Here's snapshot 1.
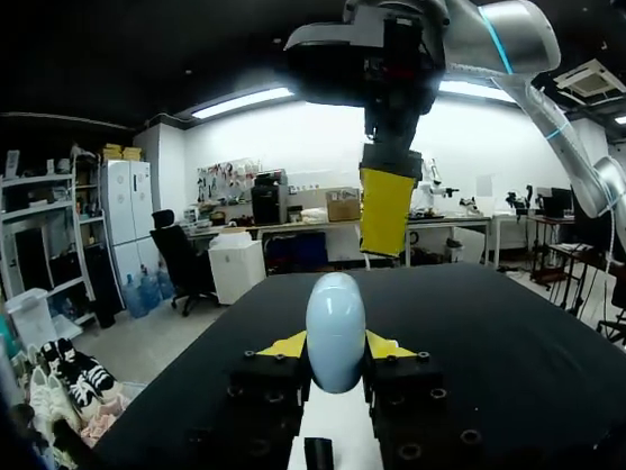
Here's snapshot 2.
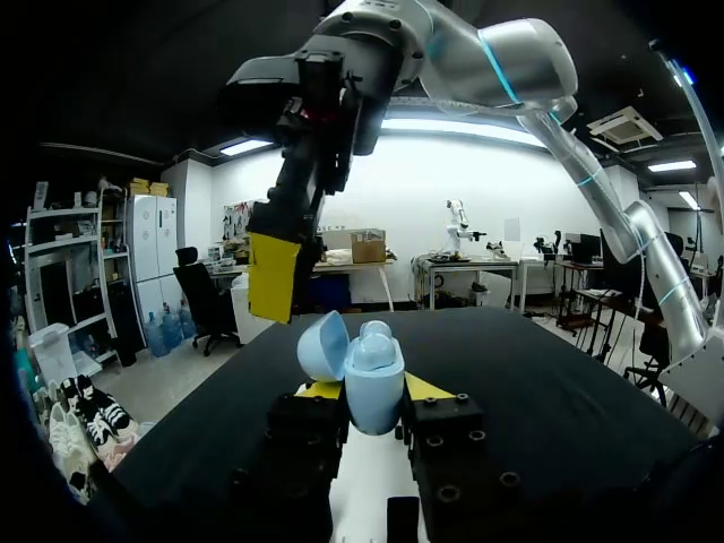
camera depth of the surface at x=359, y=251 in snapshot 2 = 2.5 m
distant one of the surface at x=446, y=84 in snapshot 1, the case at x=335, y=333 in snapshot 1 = the surface at x=446, y=84 in snapshot 1
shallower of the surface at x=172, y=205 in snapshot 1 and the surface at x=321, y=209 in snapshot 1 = the surface at x=321, y=209 in snapshot 1
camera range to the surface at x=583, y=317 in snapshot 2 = 2.1 m
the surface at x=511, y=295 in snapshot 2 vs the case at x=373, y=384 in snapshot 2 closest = the case at x=373, y=384 in snapshot 2
